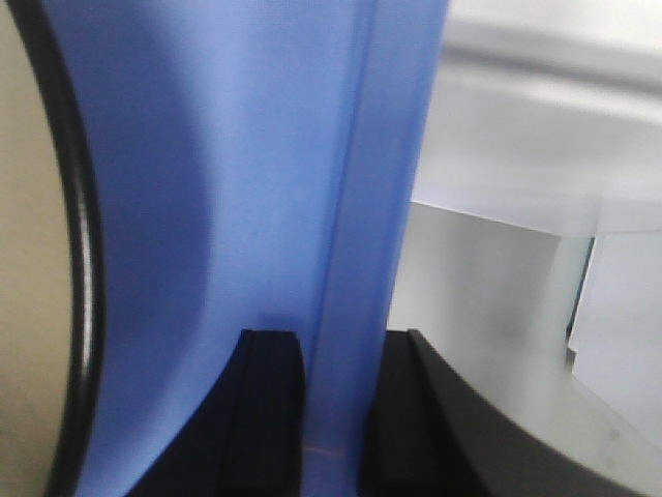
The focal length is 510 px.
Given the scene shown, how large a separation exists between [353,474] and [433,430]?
22 mm

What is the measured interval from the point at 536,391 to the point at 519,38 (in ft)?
2.893

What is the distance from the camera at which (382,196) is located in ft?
0.342

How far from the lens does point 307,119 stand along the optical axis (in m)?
0.117

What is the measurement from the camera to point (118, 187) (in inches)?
5.16

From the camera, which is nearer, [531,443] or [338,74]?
[531,443]

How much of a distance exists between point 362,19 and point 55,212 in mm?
80

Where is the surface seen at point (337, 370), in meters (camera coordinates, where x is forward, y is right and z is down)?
(0.100, 0.001, 0.027)

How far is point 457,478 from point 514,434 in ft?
0.043

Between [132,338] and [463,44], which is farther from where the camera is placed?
[463,44]

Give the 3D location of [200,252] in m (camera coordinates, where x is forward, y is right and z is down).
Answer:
(0.133, -0.034, 0.005)

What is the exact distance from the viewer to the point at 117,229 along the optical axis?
5.19 inches

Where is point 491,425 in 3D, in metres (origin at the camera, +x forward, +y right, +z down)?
(0.078, 0.024, 0.029)

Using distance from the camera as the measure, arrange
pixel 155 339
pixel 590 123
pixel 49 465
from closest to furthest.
pixel 49 465 → pixel 155 339 → pixel 590 123

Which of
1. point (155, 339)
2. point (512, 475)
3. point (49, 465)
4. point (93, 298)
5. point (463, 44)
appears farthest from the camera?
point (463, 44)

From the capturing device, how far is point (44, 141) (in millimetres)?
114

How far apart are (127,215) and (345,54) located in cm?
6.9

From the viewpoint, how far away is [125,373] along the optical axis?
132 millimetres

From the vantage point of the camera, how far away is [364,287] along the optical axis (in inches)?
4.16

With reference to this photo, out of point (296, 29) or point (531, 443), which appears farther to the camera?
point (296, 29)

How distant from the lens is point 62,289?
0.118 m

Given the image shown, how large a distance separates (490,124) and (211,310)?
21.1 centimetres

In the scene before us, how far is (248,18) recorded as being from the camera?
116mm
